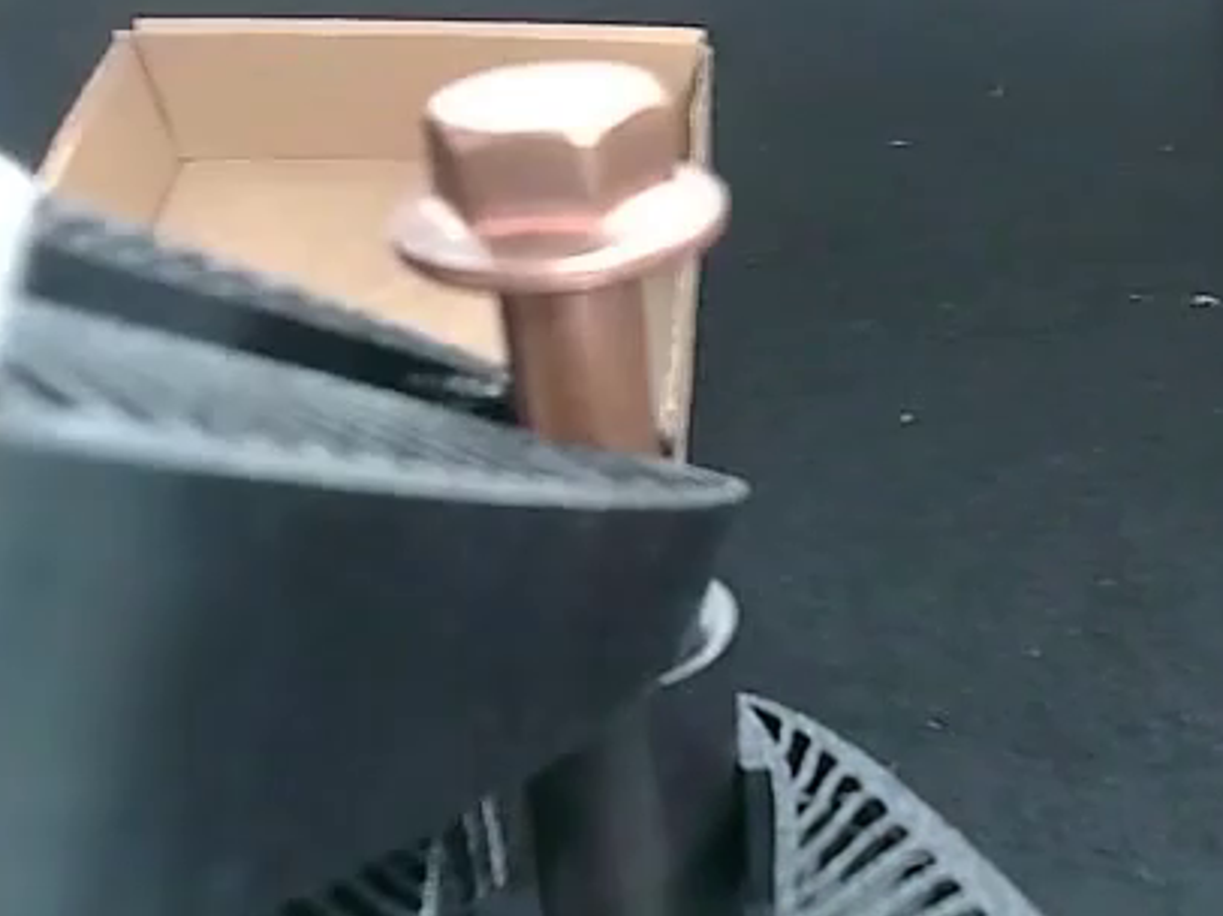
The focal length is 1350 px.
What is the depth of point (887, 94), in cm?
41.1
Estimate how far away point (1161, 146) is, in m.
0.393
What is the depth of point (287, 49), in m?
0.364
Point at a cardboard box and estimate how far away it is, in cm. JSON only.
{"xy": [251, 137], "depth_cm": 38.7}
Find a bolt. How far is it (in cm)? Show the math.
Location: (567, 197)
Opposite edges: (514, 384), (602, 64)
Apparent size = sqrt((602 - 514)^2 + (384 - 64)^2) = 332 px
Actual size ≈ 2.5 cm
Depth = focal length * actual size / apparent size = 1350 * 2.5 / 332 = 10.2 cm
